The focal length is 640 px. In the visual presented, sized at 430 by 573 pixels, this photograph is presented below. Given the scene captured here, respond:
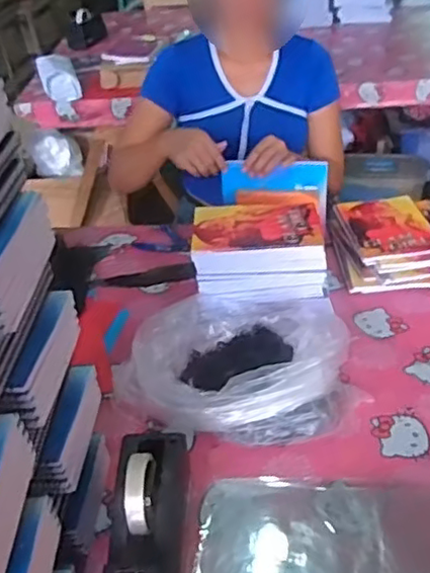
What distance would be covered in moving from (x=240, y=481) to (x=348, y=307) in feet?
1.40

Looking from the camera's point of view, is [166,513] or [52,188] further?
[52,188]

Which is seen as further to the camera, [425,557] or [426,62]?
[426,62]

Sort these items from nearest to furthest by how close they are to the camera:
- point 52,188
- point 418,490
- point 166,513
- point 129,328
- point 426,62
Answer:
point 166,513
point 418,490
point 129,328
point 426,62
point 52,188

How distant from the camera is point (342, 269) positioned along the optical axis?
3.959 feet

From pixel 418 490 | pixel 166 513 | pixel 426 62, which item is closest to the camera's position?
pixel 166 513

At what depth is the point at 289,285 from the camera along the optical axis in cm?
103.1

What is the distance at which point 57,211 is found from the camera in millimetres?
2785

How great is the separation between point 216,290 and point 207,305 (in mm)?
27

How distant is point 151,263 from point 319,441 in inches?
22.96

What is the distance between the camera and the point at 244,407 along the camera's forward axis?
2.725 ft

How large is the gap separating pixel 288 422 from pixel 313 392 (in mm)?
52

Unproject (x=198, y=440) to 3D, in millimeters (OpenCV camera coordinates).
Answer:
(-22, 214, 868)

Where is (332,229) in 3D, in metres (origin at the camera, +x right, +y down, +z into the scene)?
(0.230, -0.107, 1.271)

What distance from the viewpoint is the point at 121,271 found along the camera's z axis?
1290mm

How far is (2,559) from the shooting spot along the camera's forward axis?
48.2 centimetres

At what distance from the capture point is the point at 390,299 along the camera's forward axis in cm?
111.4

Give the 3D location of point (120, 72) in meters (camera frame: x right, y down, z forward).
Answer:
(-0.316, -0.714, 2.316)

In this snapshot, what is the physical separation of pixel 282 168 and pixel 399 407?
53.6 centimetres

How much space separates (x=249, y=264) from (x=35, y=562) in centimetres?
57.4

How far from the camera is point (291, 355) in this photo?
88.4 cm

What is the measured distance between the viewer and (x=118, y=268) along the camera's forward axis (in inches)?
50.95
